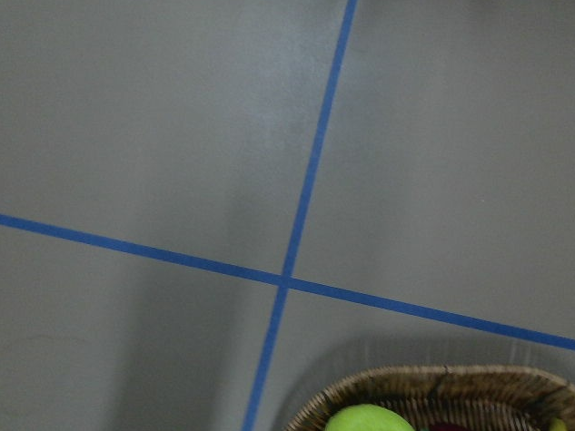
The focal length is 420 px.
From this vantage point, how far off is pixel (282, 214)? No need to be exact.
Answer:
about 37cm
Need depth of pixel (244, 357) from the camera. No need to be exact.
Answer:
about 35cm
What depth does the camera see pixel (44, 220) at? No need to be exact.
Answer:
about 36cm
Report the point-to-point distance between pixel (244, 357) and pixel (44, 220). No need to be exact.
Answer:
about 21cm
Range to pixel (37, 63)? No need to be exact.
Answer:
about 38cm
